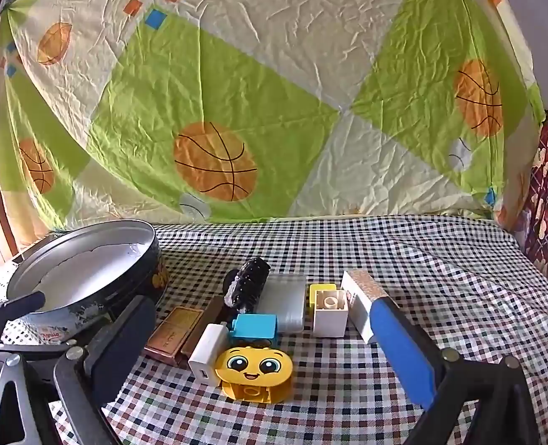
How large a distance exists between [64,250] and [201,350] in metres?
0.38

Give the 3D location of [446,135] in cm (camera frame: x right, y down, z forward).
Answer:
(33.8, -16.9, 39.8)

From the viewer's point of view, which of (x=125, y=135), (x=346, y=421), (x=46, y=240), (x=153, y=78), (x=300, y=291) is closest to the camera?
(x=346, y=421)

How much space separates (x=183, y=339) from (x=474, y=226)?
0.51 metres

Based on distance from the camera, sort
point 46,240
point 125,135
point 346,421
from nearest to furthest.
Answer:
point 346,421, point 125,135, point 46,240

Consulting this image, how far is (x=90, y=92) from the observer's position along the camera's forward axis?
388 millimetres

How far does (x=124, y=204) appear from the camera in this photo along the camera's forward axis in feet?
1.72

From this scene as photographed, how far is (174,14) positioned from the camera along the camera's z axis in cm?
33.1

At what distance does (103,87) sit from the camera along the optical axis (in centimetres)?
38.5

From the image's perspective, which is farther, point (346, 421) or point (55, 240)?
point (55, 240)

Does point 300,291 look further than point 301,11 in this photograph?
No

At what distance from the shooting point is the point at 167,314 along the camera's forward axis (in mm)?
282

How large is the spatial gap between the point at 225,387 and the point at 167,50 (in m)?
0.51

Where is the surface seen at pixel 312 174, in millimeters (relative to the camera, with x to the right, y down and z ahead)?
(71, -88, 466)

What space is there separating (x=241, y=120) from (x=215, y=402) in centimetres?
41.2

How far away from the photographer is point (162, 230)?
0.51m

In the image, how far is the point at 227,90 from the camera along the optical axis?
39.8 centimetres

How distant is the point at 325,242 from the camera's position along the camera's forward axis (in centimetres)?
42.3

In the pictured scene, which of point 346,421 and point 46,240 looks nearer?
point 346,421

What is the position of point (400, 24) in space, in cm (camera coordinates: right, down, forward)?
(23.7, -36.1, 32.2)

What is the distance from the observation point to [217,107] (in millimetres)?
411

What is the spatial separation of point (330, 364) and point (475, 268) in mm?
283

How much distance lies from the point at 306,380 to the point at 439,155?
45.6 centimetres
